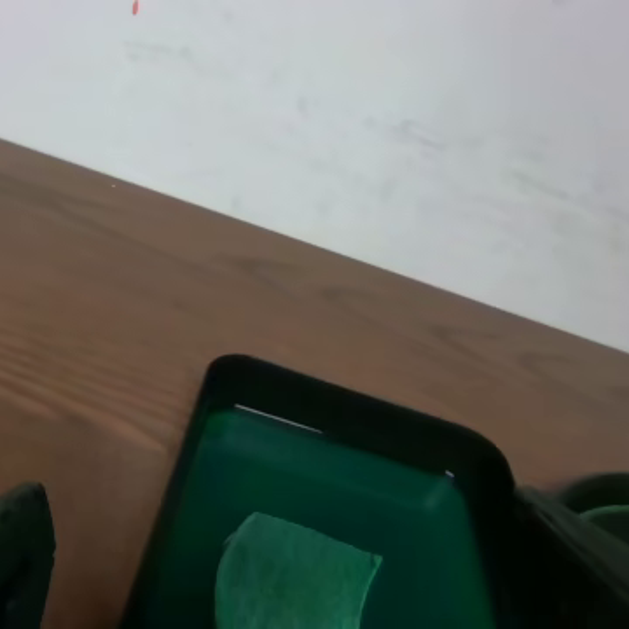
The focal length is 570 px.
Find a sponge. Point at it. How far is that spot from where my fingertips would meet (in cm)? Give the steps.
Where the fingertips would meet: pixel (270, 516), depth ≈ 9.5 cm
Sponge: pixel (294, 573), depth ≈ 24.6 cm
Ahead = object depth − fingertip depth = 24.6 − 9.5 = 15.1 cm
Right of the fingertips ≈ 0.9 cm
Down from the fingertips ≈ 7.9 cm
Straight-line distance = √(ahead² + right² + down²) = √(15.1² + 0.9² + 7.9²) = 17.1 cm
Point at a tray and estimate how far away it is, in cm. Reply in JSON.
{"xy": [324, 456], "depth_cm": 35.1}
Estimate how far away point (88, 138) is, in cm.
58.7
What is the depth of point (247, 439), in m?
0.343
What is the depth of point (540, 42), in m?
0.511
